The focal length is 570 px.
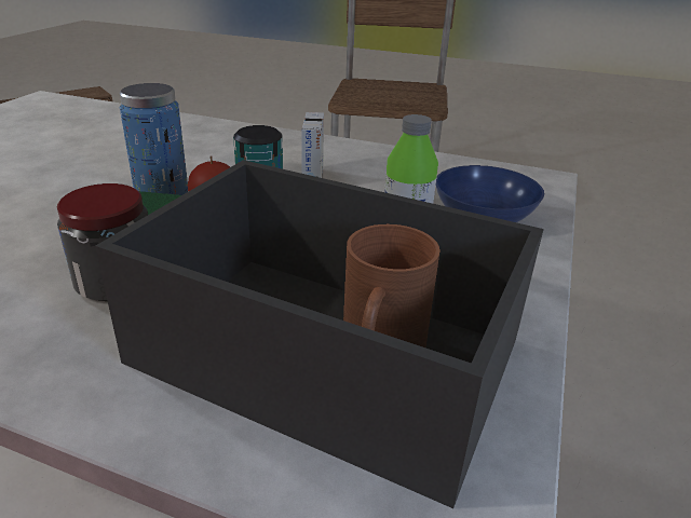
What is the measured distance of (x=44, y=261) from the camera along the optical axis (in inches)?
24.78

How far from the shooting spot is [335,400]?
393 mm

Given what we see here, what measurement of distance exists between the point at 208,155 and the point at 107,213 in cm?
39.9

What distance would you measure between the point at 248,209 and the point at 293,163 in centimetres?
30.5

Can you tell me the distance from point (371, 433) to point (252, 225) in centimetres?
29.5

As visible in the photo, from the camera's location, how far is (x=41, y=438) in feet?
1.389

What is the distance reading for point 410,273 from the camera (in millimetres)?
436

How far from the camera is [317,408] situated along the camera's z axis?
1.330 feet

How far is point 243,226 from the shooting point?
60.5 centimetres

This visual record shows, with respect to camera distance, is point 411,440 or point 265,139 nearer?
point 411,440

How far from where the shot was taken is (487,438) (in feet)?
1.458

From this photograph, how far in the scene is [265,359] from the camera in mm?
406

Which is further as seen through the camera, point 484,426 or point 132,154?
point 132,154

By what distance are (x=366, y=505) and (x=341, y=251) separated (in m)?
0.256

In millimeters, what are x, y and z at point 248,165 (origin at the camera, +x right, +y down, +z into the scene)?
(-98, -95, 577)

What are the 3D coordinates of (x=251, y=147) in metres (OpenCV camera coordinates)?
(-0.100, -0.118, 0.602)
